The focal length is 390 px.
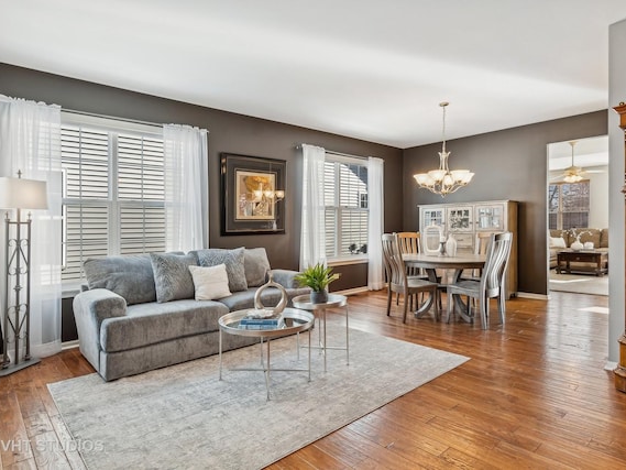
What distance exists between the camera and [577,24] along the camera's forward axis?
308cm

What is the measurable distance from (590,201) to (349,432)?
1034cm

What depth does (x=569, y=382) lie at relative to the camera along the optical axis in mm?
2921

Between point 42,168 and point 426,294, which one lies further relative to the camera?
point 426,294

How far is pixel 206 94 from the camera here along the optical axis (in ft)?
14.2

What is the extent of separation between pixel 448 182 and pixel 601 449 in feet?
10.8

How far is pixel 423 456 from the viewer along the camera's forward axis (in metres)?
2.00

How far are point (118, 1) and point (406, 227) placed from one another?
20.1 ft

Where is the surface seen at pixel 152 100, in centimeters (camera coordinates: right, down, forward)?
(-181, -151, 434)

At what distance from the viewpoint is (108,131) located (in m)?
4.03

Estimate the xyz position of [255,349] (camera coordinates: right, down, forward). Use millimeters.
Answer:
(-539, 1072, 3657)

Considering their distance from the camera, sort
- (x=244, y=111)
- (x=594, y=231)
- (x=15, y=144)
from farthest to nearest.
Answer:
(x=594, y=231) > (x=244, y=111) > (x=15, y=144)

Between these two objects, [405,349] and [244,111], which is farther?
[244,111]

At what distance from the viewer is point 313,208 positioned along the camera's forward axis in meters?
5.81

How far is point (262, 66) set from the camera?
365cm

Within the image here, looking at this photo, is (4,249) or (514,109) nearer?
(4,249)

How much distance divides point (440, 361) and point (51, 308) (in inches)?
138

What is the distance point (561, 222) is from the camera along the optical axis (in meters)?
10.4

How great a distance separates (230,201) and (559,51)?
3.72 m

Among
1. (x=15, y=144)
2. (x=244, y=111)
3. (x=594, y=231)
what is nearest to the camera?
(x=15, y=144)

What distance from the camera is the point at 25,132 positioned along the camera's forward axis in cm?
342

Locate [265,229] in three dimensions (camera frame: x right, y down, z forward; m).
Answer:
(-0.65, -0.08, 5.36)

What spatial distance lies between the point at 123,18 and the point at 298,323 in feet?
8.47
